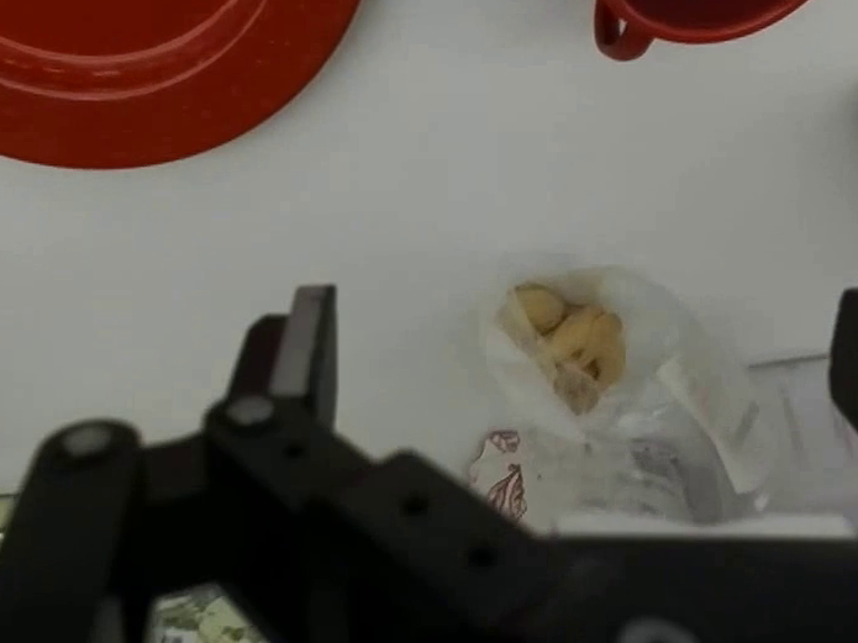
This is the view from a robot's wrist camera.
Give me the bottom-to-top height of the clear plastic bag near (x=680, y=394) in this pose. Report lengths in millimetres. It's 78mm tall.
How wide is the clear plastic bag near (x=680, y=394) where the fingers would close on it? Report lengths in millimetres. 91mm or so.
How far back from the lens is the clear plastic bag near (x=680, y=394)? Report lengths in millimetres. 500mm from the camera.
